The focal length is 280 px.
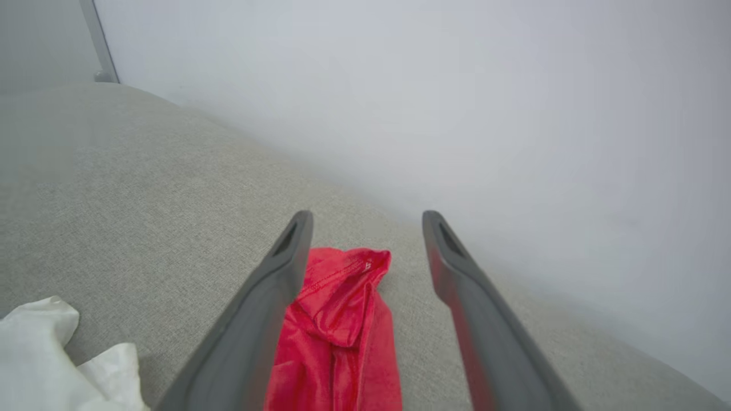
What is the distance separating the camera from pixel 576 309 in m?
0.447

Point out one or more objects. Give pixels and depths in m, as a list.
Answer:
- red cloth (337, 331): 0.198 m

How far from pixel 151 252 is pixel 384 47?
382 mm

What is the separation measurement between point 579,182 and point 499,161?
0.339 ft

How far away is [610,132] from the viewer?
32.0 cm

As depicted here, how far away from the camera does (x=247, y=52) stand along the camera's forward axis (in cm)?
53.2

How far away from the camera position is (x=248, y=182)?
13.92 inches

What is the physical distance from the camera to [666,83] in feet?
0.902

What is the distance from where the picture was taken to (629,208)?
346 mm

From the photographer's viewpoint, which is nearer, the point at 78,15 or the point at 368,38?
the point at 368,38

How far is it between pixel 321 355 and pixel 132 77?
39.77 inches

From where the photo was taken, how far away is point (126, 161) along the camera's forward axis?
1.093 feet

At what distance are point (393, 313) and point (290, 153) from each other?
44.6cm

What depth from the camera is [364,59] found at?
1.395 feet

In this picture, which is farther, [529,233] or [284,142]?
[284,142]

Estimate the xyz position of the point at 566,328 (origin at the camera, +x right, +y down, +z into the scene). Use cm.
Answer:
(21.6, 13.5, 29.1)

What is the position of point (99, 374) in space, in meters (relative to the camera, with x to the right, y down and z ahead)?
(-0.171, 0.111, 0.169)

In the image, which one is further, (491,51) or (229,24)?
(229,24)
